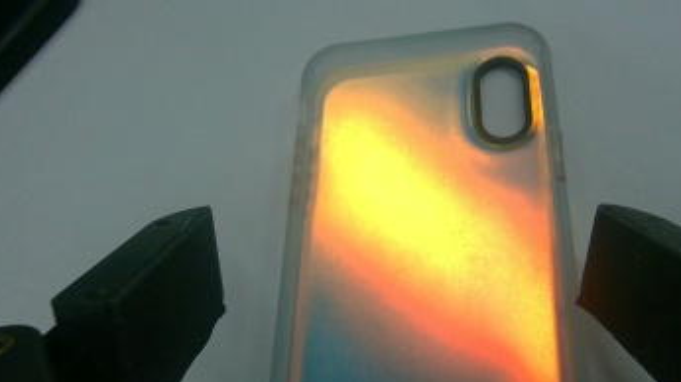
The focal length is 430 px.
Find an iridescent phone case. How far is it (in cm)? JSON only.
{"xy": [426, 381], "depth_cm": 10.0}
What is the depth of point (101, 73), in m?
0.17
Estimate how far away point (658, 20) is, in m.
0.13
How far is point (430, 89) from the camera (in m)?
0.14
